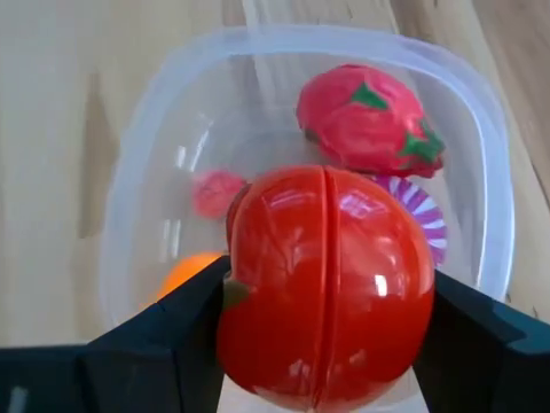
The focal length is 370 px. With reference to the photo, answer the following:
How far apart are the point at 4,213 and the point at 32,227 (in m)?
0.02

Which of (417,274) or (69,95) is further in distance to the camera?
(69,95)

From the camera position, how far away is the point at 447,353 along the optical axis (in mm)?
75

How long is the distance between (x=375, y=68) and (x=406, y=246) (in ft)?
0.41

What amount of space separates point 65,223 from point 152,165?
64 millimetres

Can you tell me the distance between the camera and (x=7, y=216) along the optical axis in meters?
0.23

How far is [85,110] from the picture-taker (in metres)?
0.24

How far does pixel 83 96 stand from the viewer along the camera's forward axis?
24.3cm

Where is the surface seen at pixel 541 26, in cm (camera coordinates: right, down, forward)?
(14.9, -10.0, 20.3)

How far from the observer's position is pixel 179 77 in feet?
0.77

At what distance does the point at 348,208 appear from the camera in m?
0.07

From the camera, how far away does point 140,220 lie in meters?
0.22

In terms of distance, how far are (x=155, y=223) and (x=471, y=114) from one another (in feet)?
0.57

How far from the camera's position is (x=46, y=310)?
21.9cm

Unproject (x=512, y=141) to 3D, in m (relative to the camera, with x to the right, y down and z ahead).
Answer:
(0.127, -0.035, 0.195)

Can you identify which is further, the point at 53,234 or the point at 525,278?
the point at 53,234

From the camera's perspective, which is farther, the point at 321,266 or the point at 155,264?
the point at 155,264
